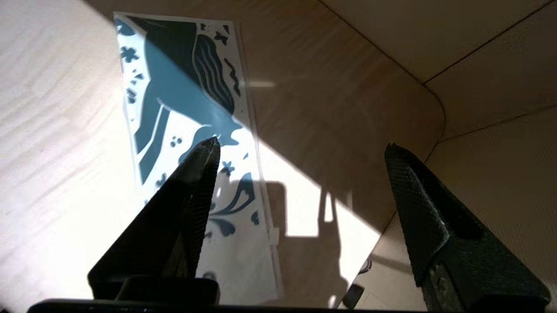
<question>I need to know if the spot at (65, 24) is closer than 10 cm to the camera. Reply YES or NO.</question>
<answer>NO</answer>
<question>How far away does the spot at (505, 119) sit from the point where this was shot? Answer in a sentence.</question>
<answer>The depth of the spot at (505, 119) is 20.3 cm.</answer>
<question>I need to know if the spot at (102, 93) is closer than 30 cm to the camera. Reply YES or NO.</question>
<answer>YES</answer>
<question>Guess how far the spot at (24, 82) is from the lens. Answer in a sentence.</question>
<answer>The spot at (24, 82) appears at a camera distance of 21.2 cm.</answer>
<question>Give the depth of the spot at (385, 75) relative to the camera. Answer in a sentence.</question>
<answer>The scene depth at the spot at (385, 75) is 27.3 cm.</answer>
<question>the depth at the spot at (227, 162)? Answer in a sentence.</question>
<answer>The camera is separated from the spot at (227, 162) by 22.9 cm.</answer>
